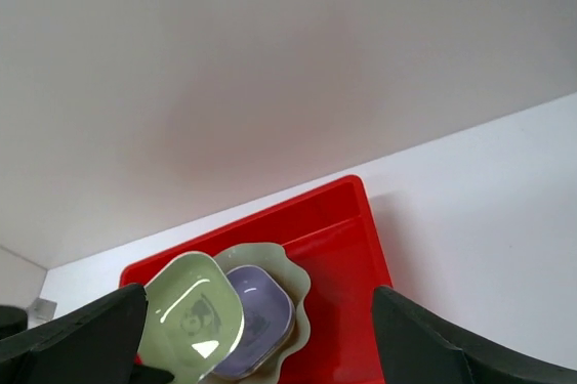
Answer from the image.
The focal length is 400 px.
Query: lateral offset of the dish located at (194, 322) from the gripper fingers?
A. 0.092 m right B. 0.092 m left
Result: B
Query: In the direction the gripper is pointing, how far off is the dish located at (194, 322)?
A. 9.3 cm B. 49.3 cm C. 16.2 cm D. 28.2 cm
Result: C
